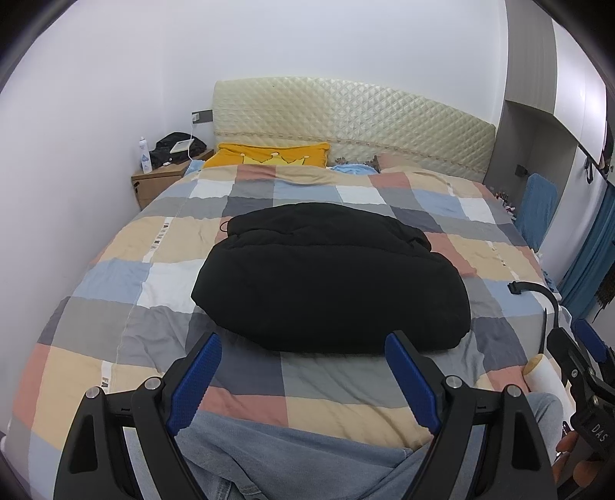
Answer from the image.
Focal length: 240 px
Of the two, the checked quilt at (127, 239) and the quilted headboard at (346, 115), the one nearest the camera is the checked quilt.
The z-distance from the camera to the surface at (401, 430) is 30.4 centimeters.
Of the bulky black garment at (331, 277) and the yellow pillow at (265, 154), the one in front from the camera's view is the bulky black garment.
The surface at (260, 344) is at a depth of 37.7 centimeters.
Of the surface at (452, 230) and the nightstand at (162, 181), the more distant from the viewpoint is the nightstand at (162, 181).
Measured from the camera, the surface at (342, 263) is 36.7 centimeters away.
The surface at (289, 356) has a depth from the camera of 40.7 centimeters.
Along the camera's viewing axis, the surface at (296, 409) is 33.1 centimeters out.
